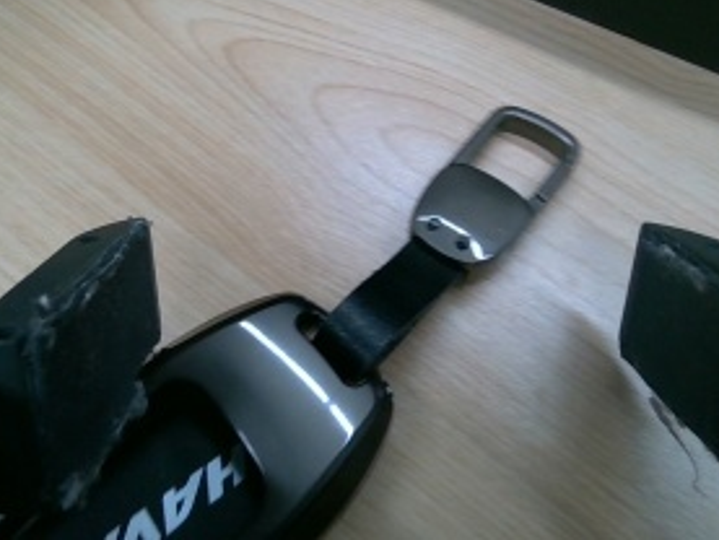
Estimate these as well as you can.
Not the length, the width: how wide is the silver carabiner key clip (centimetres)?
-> 2.1 cm
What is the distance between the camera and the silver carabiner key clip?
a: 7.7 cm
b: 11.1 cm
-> b
